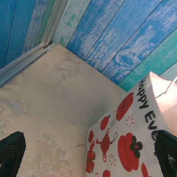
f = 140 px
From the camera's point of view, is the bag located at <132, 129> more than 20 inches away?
no
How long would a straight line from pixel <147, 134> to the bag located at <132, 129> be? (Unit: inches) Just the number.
1.2
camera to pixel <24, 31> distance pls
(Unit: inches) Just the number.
17.1
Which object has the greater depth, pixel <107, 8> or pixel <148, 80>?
pixel <107, 8>
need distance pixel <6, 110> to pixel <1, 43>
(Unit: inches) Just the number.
6.8
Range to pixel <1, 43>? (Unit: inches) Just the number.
14.6
